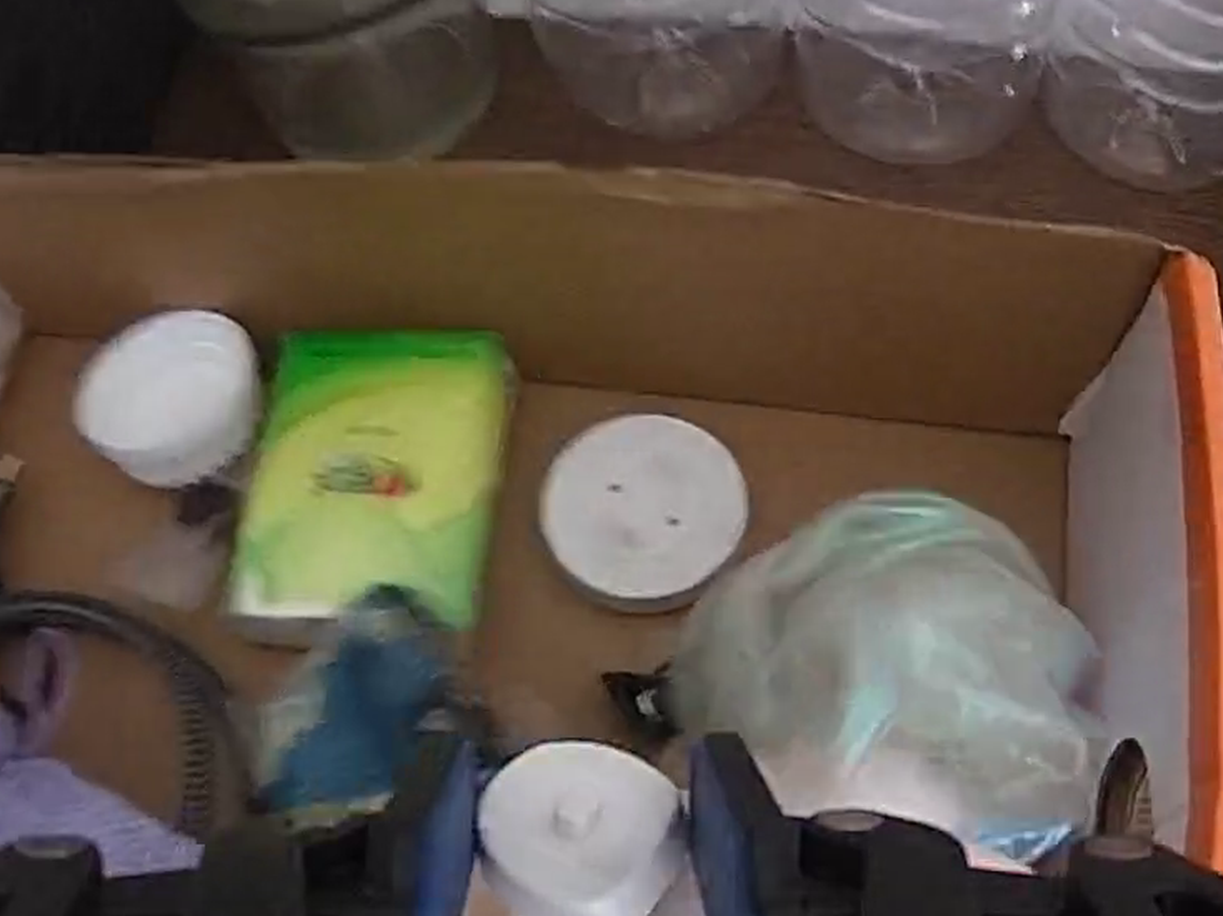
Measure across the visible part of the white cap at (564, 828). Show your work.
True size ~ 2.3 cm
Endpoints: (493, 778), (660, 896)
Apparent size = sqrt((660 - 493)**2 + (896 - 778)**2) = 204 px
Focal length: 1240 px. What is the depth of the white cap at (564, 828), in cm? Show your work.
Distance from the camera = focal length * true size / apparent size = 1240 * 2.3 / 204 = 14.0 cm
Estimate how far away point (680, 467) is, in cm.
25.0
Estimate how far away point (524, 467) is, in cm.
26.1
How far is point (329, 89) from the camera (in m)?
0.28
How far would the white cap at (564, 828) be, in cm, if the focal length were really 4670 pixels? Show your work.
Distance from the camera = focal length * true size / apparent size = 4670 * 2.3 / 204 = 52.7 cm
